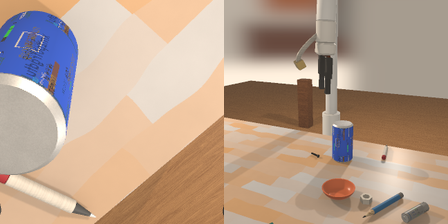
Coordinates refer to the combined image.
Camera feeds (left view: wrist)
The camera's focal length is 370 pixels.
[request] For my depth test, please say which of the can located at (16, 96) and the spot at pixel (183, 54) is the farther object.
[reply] The more distant is the spot at pixel (183, 54).
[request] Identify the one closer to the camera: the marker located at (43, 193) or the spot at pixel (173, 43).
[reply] The spot at pixel (173, 43), it seems.
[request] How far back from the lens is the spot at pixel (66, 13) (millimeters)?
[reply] The depth is 292 mm.
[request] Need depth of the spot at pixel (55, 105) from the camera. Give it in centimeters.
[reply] The camera is 20 cm from the spot at pixel (55, 105).
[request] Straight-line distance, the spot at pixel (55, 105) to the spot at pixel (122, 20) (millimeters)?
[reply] roughly 127 mm
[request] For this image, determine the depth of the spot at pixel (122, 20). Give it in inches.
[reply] Roughly 12 in.
